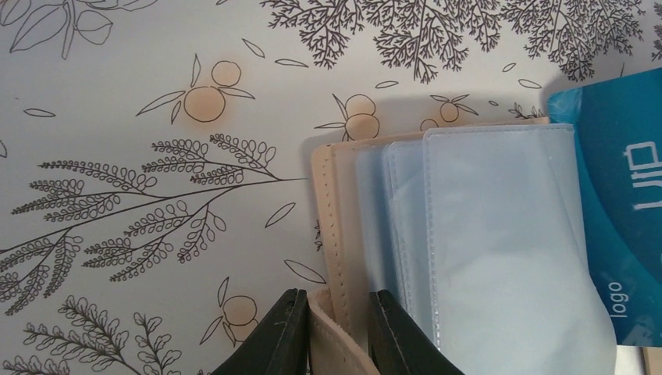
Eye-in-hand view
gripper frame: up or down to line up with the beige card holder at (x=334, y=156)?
Move the gripper up.

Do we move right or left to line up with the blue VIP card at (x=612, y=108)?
Right, no doubt.

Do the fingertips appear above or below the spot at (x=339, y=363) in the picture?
The fingertips appear above the spot at (x=339, y=363) in the picture.

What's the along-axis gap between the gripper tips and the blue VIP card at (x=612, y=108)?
Around 30 millimeters forward.

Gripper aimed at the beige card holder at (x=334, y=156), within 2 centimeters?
no

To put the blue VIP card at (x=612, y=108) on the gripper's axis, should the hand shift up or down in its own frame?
It's up in the gripper's frame.

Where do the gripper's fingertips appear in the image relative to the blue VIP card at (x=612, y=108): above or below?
The gripper's fingertips appear below the blue VIP card at (x=612, y=108) in the image.

